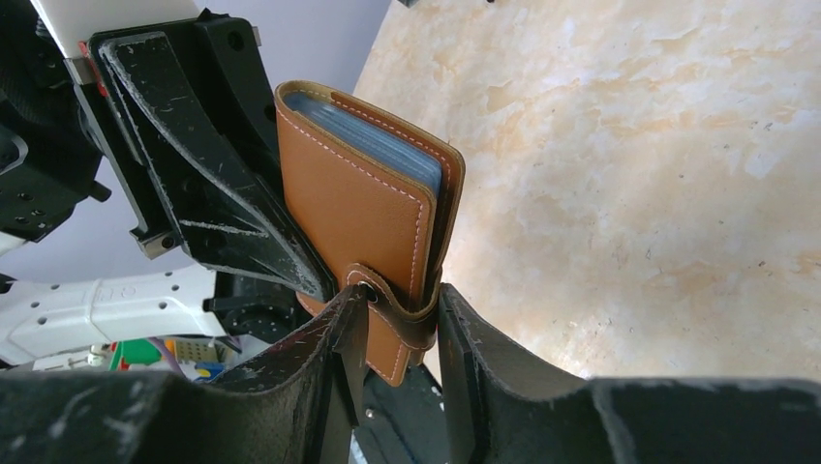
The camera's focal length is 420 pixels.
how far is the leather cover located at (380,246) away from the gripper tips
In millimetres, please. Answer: 22mm
